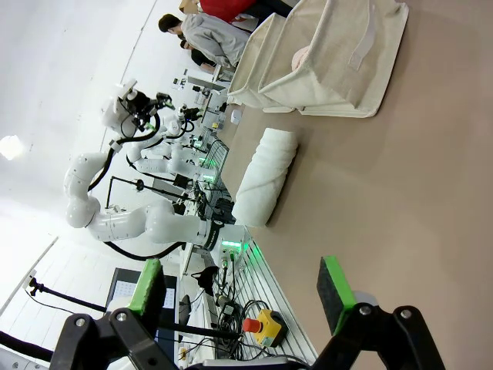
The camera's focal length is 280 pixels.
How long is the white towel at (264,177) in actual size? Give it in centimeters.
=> I'd say 21.1 centimeters.
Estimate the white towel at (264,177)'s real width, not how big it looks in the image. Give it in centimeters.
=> Looks like 8.3 centimeters.
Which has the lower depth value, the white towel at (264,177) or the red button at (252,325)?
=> I'd say the white towel.
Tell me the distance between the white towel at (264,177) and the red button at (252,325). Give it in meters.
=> Best guess: 0.379 meters.
